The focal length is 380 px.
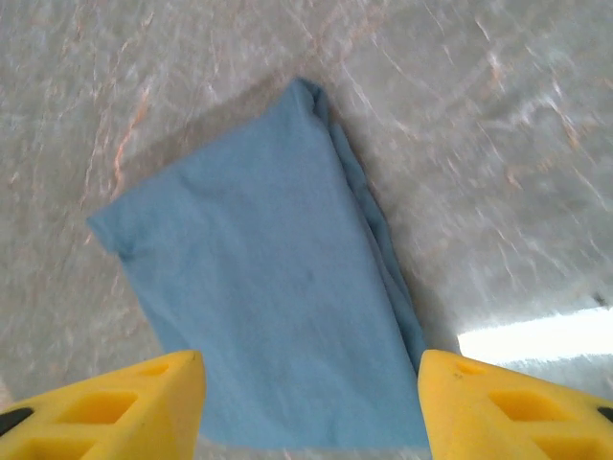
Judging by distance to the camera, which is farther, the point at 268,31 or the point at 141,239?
the point at 141,239

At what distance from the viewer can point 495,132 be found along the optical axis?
19.0 centimetres

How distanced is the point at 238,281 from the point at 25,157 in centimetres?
29.7

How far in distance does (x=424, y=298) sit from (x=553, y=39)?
149mm

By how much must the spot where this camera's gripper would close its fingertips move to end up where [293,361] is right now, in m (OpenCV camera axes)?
(-0.011, 0.053, 0.151)

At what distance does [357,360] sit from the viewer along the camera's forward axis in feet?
0.713

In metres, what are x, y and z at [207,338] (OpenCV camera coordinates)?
(-0.073, 0.079, 0.264)

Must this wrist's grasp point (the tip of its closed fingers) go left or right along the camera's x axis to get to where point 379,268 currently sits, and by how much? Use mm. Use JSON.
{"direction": "right", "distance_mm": 38}

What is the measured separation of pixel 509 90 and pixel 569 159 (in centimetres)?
4.4

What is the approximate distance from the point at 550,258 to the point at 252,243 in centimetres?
16.8

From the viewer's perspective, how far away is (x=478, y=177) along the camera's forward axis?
0.653ft

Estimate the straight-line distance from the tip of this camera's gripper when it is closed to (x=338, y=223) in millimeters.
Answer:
121

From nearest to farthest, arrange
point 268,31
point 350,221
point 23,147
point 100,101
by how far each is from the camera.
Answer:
point 350,221 → point 268,31 → point 100,101 → point 23,147

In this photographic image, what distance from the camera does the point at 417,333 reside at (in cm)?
20.9

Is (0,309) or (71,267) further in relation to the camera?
(0,309)

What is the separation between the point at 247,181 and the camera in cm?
22.7

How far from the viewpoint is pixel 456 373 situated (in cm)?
7.6

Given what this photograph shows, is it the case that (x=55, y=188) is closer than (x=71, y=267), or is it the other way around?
(x=55, y=188)

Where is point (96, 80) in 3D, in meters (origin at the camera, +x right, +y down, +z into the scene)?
(-0.177, -0.121, 0.306)

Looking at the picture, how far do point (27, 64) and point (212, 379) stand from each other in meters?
0.327

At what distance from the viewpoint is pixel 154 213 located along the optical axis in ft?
0.855

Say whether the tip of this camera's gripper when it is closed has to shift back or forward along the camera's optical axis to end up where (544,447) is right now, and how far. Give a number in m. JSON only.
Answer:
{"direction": "back", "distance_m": 0.036}

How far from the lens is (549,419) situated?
0.067 meters

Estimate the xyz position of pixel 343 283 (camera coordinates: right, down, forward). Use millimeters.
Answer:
(19, 32, 212)

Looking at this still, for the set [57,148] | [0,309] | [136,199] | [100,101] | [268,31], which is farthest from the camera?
[0,309]

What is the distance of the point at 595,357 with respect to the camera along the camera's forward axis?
0.197 m

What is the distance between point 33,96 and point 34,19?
6.6 cm
